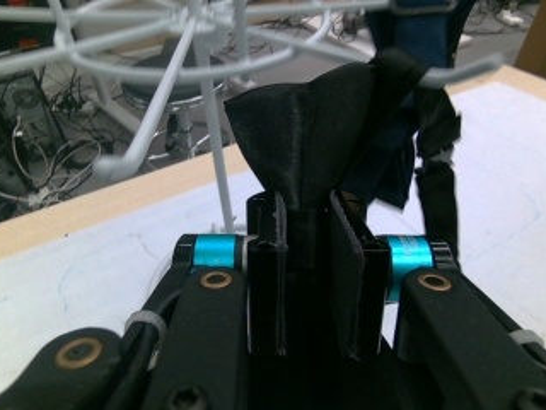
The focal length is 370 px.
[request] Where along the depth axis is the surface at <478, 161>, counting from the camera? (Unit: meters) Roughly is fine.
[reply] approx. 0.40 m
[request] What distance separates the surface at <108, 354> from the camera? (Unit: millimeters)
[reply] approx. 56 mm
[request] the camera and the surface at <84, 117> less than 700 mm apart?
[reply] no
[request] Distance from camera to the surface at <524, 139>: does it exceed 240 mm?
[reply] yes
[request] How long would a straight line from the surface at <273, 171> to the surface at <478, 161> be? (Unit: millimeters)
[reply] approx. 384 mm
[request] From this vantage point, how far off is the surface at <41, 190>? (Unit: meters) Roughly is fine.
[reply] approx. 1.36 m
